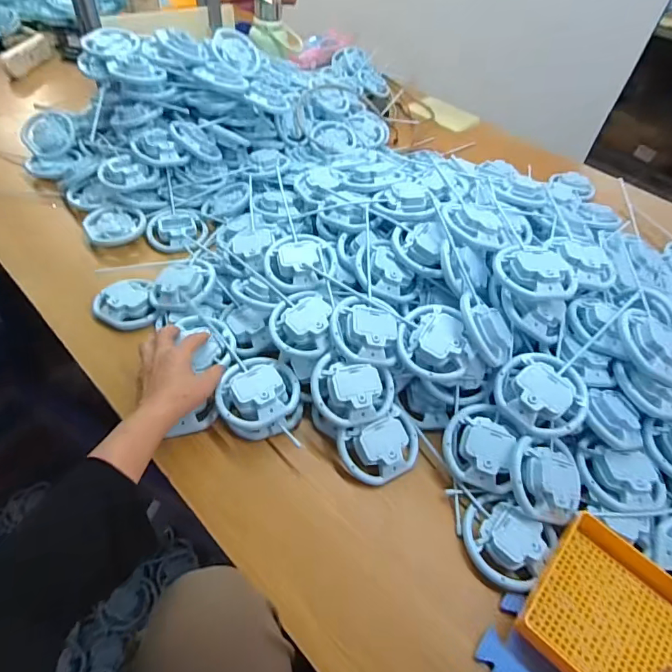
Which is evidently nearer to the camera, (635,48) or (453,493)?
(453,493)

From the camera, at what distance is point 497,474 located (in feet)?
1.726

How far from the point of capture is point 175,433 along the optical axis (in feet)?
1.807

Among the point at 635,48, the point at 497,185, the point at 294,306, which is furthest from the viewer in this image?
the point at 635,48

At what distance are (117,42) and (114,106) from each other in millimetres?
141

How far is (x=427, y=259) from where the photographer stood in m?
0.617

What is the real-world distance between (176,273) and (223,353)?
15.8 centimetres

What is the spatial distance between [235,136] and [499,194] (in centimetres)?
53.2

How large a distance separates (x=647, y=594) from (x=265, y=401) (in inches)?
18.64

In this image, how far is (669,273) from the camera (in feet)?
2.850

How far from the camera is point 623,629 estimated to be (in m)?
0.455

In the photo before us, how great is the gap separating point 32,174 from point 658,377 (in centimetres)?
113.2

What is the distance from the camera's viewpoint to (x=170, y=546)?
1128mm

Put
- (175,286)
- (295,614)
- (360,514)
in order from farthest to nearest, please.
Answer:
(175,286) → (360,514) → (295,614)

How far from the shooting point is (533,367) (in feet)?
1.772

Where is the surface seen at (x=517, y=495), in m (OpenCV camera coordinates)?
(0.206, 0.181, 0.500)

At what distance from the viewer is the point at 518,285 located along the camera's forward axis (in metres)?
0.563

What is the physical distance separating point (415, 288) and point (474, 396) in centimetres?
18.0

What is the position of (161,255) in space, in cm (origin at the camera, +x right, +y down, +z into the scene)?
(-32.1, -14.8, 80.9)

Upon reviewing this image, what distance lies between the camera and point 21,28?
1365 millimetres

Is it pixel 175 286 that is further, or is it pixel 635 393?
pixel 175 286

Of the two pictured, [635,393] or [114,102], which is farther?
[114,102]

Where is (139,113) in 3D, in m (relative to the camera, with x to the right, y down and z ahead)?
(-0.380, -0.430, 0.851)
